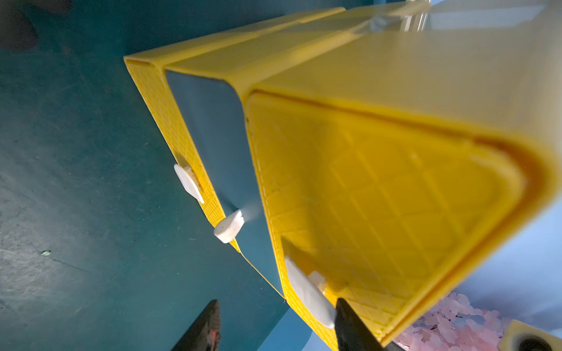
How much farther from the viewer is point (259,281) than the top drawer near (380,198), in millimeters? Roughly is fine. Format: JSON Answer: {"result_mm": 418}
How much farther from the viewer is point (184,291) than point (290,216), in millimeters? Roughly is fine. Format: JSON Answer: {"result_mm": 209}
How much farther from the viewer is point (45,176) than point (329,191), in millimeters? Roughly is fine. Format: JSON Answer: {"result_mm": 80}
How far is point (105,64) from me, looking through this camera, in millimeters? Roughly is fine. Format: JSON Answer: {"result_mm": 145}
Range to point (400,57), in millimeters? Roughly is fine. Format: JSON Answer: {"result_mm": 67}
Estimate the distance that separates point (259,281) and the top drawer near (380,198). [millimeters] Roughly is fine. Format: JSON Answer: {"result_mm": 473}
